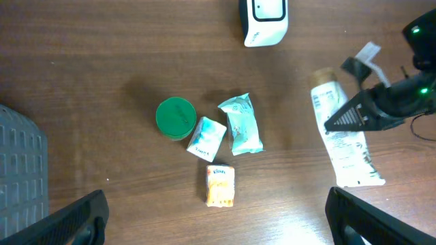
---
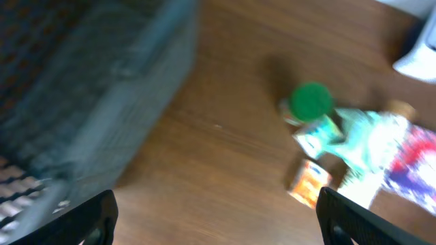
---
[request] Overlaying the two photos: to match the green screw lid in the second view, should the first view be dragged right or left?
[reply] right
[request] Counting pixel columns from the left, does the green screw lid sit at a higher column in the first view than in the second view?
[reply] no
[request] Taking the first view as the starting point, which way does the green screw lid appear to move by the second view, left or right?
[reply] right
